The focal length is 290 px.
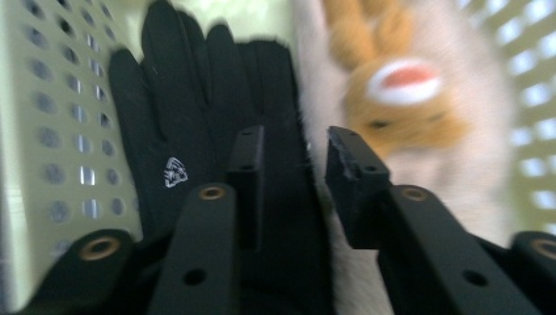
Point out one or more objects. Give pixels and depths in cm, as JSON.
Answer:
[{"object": "black glove", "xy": [184, 99], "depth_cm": 15.0}, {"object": "basket wall", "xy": [59, 131], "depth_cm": 12.2}]

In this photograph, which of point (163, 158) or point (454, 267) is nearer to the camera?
point (454, 267)

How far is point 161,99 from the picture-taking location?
0.151 meters

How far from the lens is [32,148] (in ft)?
0.355

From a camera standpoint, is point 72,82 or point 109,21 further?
point 109,21

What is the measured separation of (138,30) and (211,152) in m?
0.110

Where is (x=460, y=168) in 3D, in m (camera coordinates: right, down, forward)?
(0.085, 0.005, 0.132)

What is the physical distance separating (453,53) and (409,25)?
2.7 centimetres

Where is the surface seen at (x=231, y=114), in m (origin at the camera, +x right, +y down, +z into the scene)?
(-0.024, -0.022, 0.146)

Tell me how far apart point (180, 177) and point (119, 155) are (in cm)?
4.0

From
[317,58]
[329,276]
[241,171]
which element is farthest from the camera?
[317,58]

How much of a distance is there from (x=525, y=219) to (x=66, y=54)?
22.7cm

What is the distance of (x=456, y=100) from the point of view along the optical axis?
143 millimetres

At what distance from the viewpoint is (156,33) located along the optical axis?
16.6cm

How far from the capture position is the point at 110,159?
0.148 m

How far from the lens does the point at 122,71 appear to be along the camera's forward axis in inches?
6.19

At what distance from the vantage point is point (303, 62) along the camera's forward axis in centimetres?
16.1

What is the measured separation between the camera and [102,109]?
0.499ft
